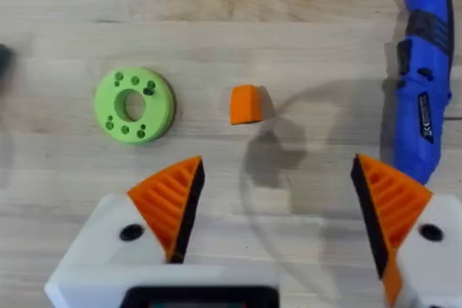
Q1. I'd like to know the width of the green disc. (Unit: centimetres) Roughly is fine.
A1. Roughly 9 centimetres.

